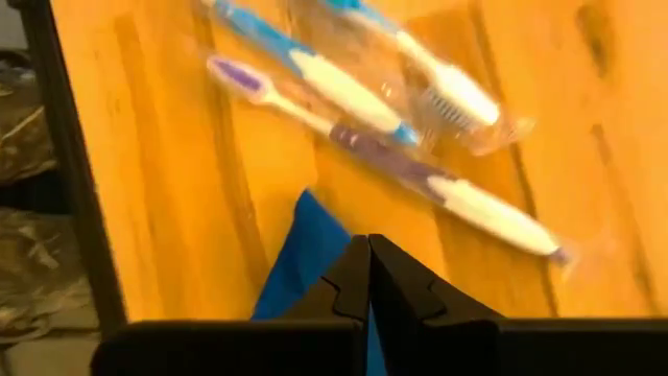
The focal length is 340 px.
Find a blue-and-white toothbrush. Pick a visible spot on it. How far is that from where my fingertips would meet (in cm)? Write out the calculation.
Where the fingertips would meet: pixel (373, 245), depth ≈ 10.9 cm
Blue-and-white toothbrush: pixel (341, 89), depth ≈ 15.3 cm
Ahead = object depth − fingertip depth = 15.3 − 10.9 = 4.4 cm
Right of the fingertips ≈ -1.0 cm
Down from the fingertips ≈ -6.3 cm
Distance = √(ahead² + right² + down²) = √(4.4² + (-1.0)² + (-6.3)²) = 7.7 cm
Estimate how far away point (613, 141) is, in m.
0.137
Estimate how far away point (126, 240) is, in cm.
18.8
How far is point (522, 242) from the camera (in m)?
0.141
